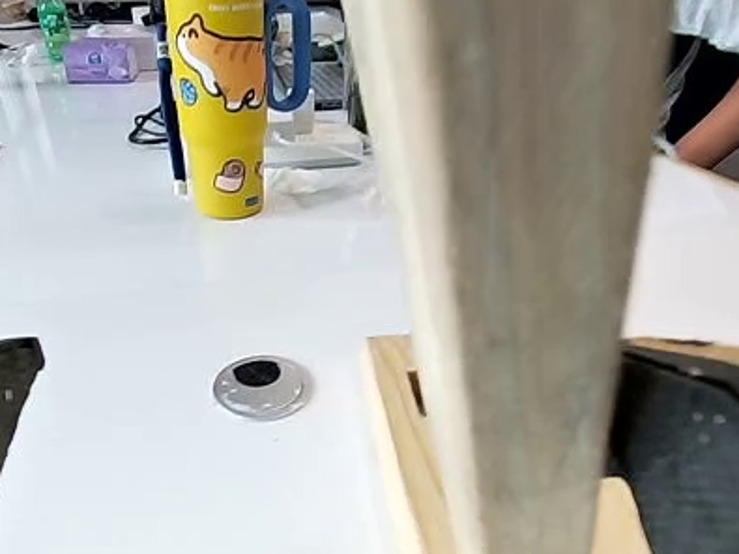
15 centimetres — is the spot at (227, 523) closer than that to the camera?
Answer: no
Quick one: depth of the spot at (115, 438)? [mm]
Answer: 269 millimetres
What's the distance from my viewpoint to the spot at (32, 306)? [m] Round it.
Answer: 0.37 metres
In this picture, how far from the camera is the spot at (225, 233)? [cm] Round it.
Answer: 49 centimetres
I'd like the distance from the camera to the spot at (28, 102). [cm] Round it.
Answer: 84 centimetres
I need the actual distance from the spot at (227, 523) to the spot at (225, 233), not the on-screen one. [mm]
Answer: 302 millimetres
